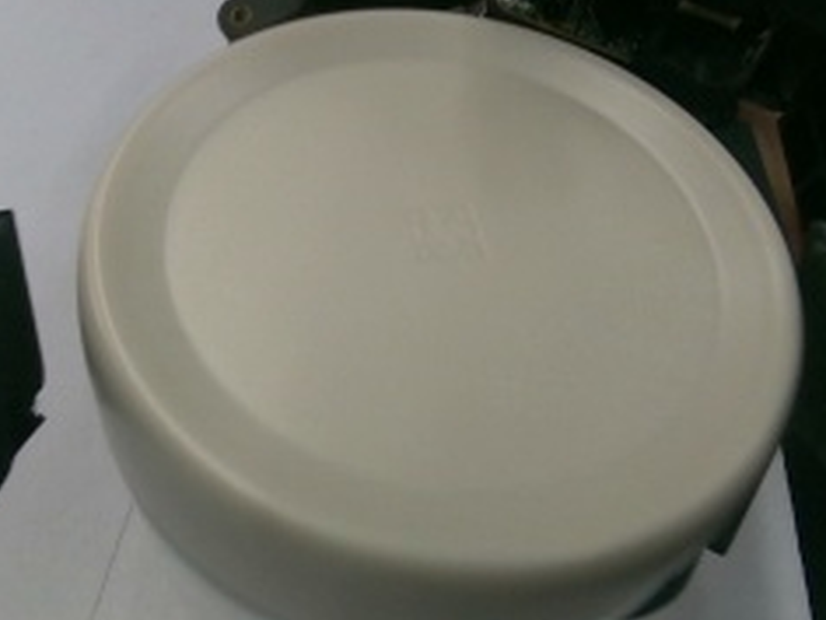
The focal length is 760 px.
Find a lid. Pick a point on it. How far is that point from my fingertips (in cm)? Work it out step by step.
Where the fingertips would meet: at (394, 282), depth ≈ 10.8 cm
Lid: at (439, 302), depth ≈ 7.4 cm
Ahead = object depth − fingertip depth = 7.4 − 10.8 = -3.4 cm
Right of the fingertips ≈ 0.3 cm
Down from the fingertips ≈ 0.3 cm
Straight-line distance = √(ahead² + right² + down²) = √((-3.4)² + 0.3² + 0.3²) = 3.4 cm
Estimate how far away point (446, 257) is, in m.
0.077
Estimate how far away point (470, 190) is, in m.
0.082
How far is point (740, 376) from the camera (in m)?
0.071
